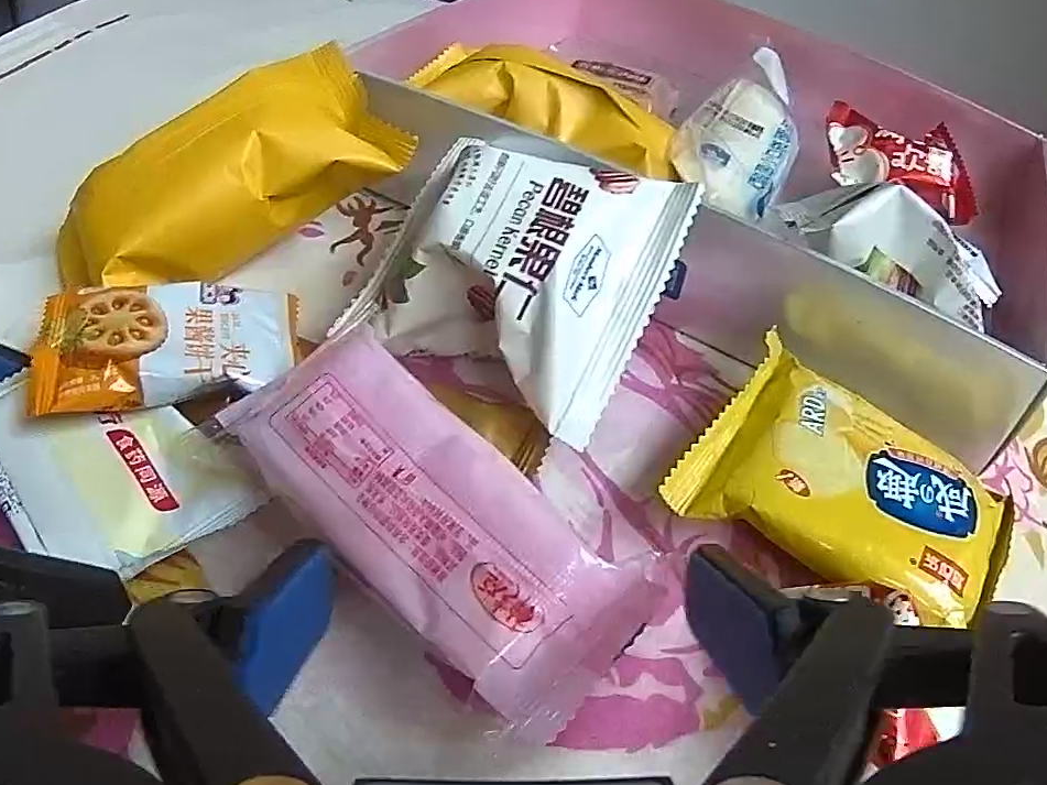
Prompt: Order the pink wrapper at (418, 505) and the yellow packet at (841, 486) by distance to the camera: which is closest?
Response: the pink wrapper

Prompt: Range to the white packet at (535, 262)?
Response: About 192 millimeters.

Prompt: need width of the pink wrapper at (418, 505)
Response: Close to 37 millimeters.

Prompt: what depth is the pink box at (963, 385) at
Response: I'd say 204 millimeters.

